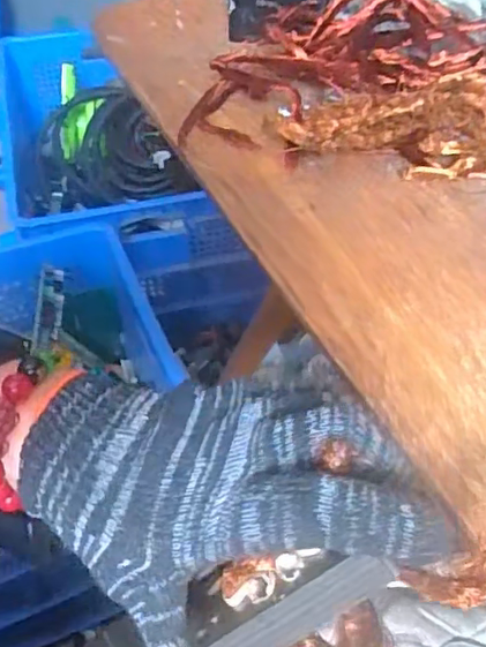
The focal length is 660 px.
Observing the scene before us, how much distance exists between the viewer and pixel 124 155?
126.3 cm

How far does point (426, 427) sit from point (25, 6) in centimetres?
160.1

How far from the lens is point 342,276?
39.1 centimetres

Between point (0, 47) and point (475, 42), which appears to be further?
point (0, 47)

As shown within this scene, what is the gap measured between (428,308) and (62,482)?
22.5 centimetres

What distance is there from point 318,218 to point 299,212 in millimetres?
12

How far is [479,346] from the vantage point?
0.354 metres

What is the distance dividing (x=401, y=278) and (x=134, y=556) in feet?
0.747

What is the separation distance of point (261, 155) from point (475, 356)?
21.4cm

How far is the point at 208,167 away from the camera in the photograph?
46.6cm

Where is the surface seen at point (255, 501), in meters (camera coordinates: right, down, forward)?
(0.004, 0.063, 0.231)

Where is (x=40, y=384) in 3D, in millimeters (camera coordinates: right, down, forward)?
(-86, 26, 280)

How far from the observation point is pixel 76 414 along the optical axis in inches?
10.52

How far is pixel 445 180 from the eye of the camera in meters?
0.444

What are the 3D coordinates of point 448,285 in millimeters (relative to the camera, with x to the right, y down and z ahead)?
(119, -22, 386)

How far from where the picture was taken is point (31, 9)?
5.203 feet

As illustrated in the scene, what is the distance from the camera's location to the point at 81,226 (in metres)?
0.981

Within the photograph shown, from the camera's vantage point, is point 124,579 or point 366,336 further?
point 366,336

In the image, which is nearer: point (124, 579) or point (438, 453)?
point (124, 579)

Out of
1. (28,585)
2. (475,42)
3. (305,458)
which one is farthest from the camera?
(28,585)

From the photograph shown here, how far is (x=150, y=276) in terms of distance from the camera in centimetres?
114.5

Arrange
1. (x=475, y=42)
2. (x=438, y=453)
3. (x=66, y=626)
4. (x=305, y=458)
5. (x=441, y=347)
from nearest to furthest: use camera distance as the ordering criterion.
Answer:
(x=305, y=458)
(x=438, y=453)
(x=441, y=347)
(x=475, y=42)
(x=66, y=626)

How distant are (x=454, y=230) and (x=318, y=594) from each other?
0.258 m
